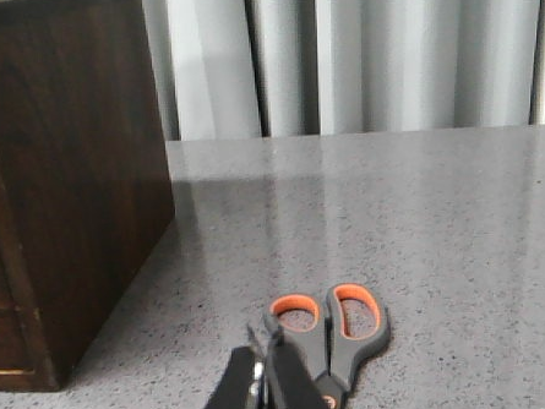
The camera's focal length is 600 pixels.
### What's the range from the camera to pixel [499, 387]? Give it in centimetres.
31.7 cm

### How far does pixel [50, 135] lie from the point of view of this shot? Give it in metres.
0.331 m

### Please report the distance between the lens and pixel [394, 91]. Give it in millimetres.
755 mm

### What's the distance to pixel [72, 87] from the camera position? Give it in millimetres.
358 mm

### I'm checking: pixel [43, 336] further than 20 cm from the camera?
Yep

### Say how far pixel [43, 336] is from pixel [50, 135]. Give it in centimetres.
10.9 cm

